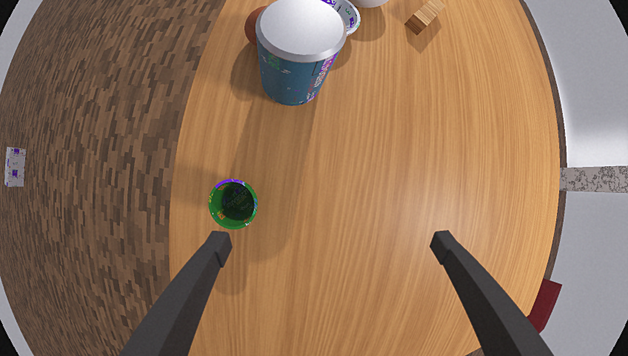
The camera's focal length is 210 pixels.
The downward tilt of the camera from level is 80 deg.
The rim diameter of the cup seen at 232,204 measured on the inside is 4.0 cm.
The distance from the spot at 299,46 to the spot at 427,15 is 29.1 cm.
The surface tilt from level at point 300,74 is 90 deg.
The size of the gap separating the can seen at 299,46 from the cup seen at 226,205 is 9.5 cm.
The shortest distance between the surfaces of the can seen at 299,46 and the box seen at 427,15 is 19.4 cm.
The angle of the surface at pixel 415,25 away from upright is 0 deg.
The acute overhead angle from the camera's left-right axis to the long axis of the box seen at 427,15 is 50 deg.
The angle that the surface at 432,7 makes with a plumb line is 90 deg.
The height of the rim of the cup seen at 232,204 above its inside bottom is 5.6 cm.
